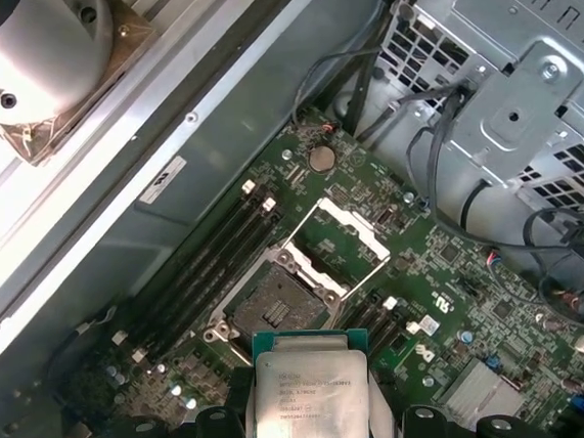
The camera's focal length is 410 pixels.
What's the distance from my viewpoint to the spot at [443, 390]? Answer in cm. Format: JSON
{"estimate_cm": 30.3}
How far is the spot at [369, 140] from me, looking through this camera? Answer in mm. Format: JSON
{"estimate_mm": 338}
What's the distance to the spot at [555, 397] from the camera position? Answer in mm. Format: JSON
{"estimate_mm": 302}
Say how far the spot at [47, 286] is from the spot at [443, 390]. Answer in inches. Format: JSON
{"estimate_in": 10.8}
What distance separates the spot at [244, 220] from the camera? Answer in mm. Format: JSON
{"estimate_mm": 315}
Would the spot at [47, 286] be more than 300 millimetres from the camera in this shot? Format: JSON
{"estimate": false}
